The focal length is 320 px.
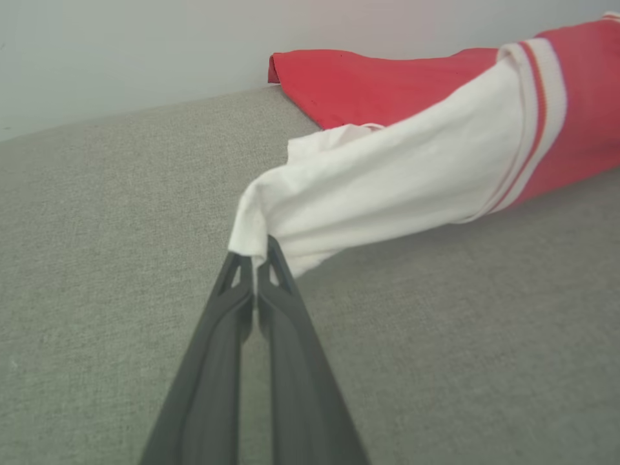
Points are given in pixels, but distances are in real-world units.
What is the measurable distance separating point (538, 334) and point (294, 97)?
25.4cm

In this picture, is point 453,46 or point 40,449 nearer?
point 40,449

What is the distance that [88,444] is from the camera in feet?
0.385

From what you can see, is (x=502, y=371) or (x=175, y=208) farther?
(x=175, y=208)

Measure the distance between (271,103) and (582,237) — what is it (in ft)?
0.836

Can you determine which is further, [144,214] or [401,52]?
[401,52]

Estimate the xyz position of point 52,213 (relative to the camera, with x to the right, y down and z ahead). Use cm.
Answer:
(-18.1, -1.3, 19.7)

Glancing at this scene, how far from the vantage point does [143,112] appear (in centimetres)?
30.4

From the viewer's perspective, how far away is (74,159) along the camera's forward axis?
242 mm

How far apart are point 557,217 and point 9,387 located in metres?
0.304

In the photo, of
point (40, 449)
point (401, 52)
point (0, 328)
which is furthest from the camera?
point (401, 52)

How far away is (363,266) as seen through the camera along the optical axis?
17.3cm

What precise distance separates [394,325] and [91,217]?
0.197m

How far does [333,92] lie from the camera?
0.993 feet

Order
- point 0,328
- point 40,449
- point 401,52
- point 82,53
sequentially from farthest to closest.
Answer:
point 401,52 > point 82,53 > point 0,328 > point 40,449

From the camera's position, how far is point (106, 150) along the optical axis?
25.0cm

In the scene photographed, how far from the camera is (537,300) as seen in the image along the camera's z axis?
0.165 m

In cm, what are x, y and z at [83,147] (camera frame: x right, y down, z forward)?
(-20.5, -7.7, 25.8)

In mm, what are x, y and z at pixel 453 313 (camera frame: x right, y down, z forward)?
(67, 38, 159)

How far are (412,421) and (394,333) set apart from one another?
3.5cm

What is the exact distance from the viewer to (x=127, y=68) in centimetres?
40.0

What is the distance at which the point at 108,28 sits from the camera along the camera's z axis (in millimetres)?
360

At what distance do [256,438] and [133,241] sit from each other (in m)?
0.129
